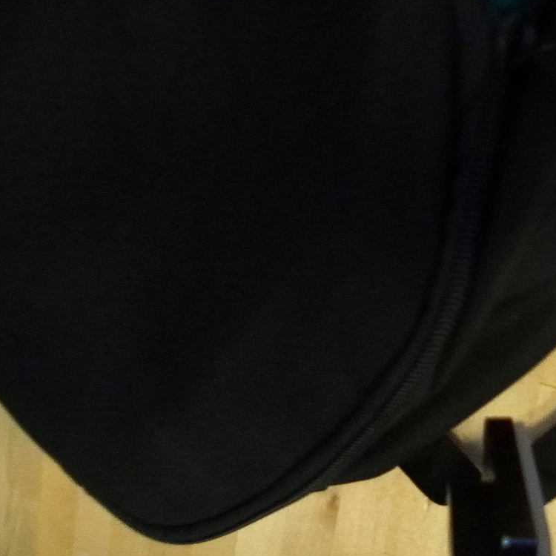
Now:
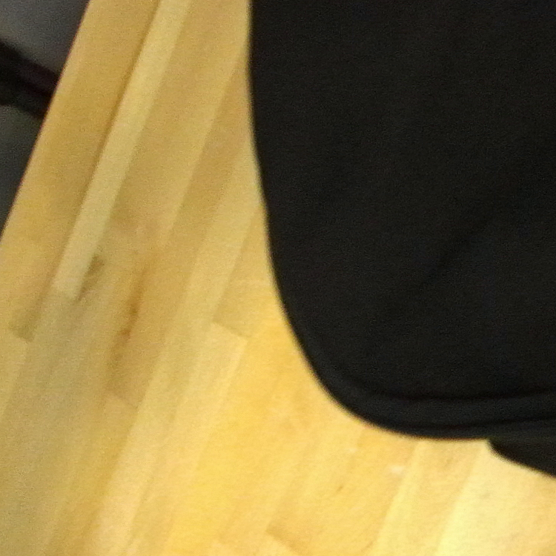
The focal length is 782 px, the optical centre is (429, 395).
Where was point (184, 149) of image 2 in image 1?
out of view
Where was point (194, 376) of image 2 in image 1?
hidden
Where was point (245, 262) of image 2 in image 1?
hidden
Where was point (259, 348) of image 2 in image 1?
hidden
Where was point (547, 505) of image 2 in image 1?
hidden
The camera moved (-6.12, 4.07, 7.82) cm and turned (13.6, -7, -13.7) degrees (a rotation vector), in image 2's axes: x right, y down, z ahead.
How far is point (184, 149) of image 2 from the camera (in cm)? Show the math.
Match in image 1: out of view, so can't triangulate
Estimated depth: about 43.2 cm
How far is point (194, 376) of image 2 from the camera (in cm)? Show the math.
Match in image 1: hidden, so can't triangulate
Estimated depth: about 40.3 cm
